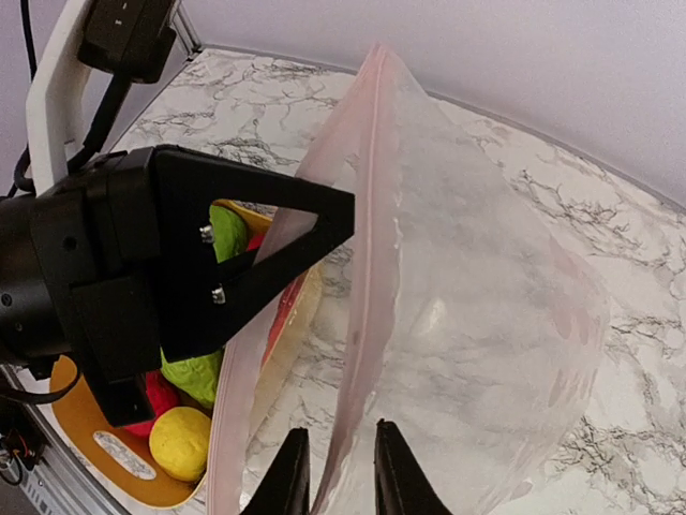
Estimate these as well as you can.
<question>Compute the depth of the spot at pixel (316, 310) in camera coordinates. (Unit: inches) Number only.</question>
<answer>16.0</answer>
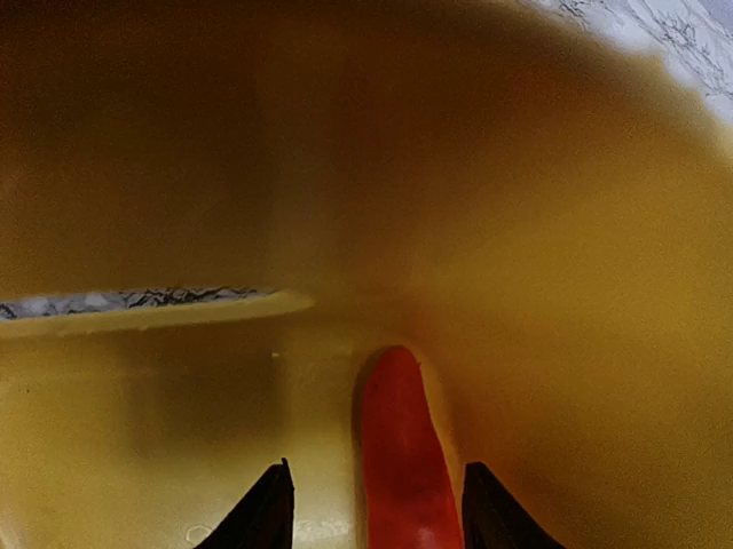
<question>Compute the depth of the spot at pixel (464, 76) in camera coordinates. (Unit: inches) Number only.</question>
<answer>5.6</answer>
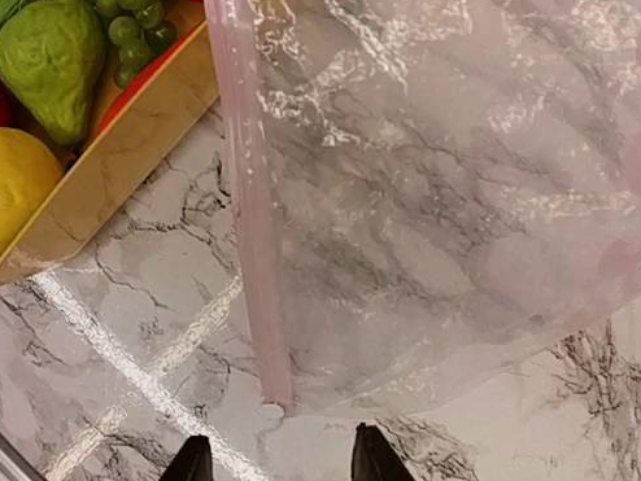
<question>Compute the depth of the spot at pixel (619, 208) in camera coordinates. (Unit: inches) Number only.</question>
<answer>11.7</answer>
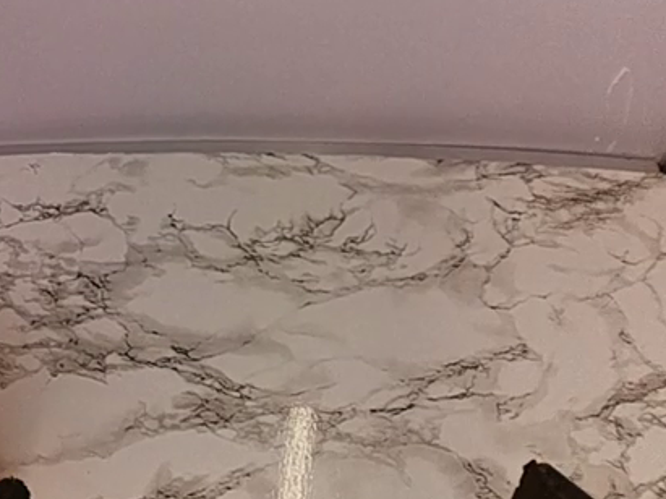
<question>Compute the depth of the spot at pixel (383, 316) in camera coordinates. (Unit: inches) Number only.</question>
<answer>16.1</answer>
